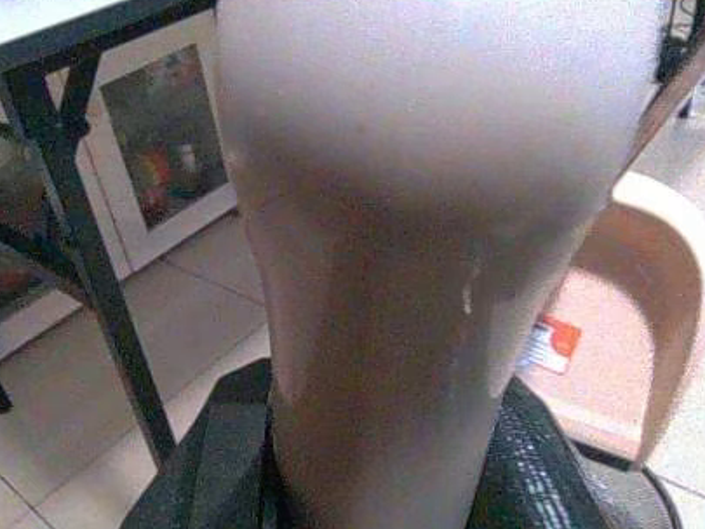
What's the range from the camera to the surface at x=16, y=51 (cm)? 44.4cm
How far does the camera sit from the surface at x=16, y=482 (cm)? 94.7cm
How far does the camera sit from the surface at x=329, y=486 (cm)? 6.0cm
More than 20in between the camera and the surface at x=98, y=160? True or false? true
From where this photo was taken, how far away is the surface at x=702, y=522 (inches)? 33.1in
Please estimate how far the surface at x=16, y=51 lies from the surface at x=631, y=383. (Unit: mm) 530mm
